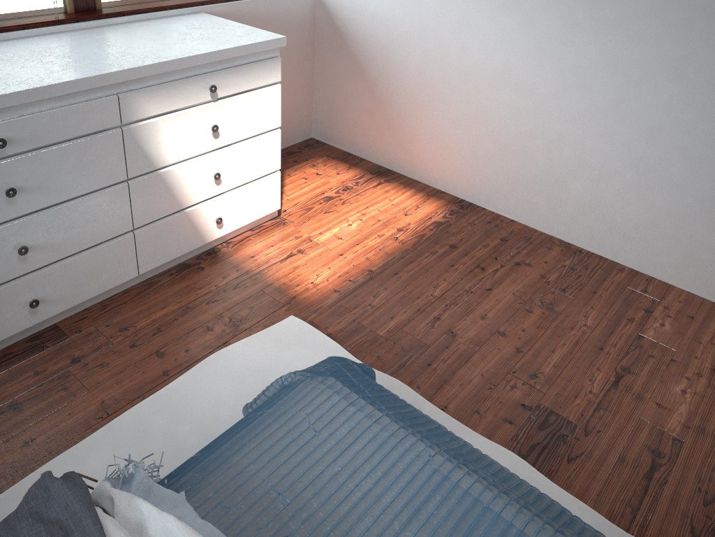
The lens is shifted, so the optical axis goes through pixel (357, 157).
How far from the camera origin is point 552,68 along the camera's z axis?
2.68 meters

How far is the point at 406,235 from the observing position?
285 cm

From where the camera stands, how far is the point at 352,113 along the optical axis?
3.55 m

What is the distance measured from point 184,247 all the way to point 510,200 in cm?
156

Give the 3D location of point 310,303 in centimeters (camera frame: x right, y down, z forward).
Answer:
(-18, 56, 237)

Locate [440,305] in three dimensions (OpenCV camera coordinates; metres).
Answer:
(0.33, 0.58, 2.40)

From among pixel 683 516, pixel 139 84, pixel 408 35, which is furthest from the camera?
pixel 408 35

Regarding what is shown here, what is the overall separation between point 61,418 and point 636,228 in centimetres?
230

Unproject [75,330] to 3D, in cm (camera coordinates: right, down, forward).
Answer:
(-100, 61, 216)

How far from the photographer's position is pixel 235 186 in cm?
262

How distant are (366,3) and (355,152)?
2.88ft

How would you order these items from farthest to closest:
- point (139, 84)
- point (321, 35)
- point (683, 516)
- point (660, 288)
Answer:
1. point (321, 35)
2. point (660, 288)
3. point (139, 84)
4. point (683, 516)

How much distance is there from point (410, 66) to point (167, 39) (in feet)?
4.20

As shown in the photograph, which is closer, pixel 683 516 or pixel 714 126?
pixel 683 516

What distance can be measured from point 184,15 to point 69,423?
1758 millimetres

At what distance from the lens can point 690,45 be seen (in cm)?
230

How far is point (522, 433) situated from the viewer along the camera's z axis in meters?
1.86

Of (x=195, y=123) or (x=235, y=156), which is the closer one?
(x=195, y=123)

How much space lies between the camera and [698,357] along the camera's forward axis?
221cm

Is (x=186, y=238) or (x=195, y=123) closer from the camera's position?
(x=195, y=123)

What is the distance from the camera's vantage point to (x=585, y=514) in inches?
63.7

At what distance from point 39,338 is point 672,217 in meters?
2.47

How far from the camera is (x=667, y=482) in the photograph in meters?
1.74
